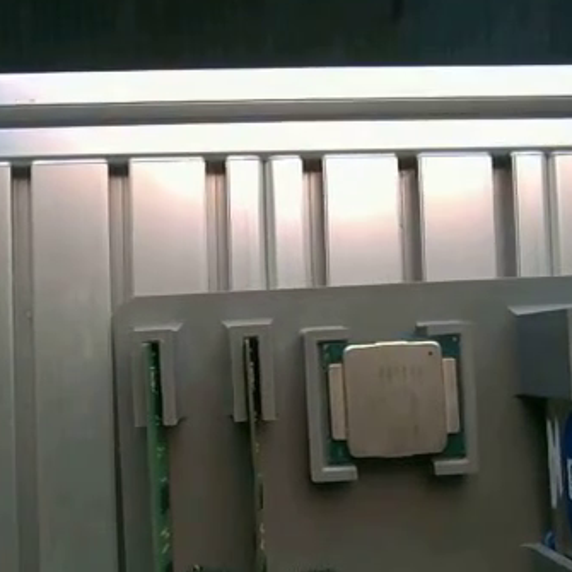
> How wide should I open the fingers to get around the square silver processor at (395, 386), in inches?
1.5 in or so.
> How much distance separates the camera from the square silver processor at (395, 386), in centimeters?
Somewhere near 25.4 cm.
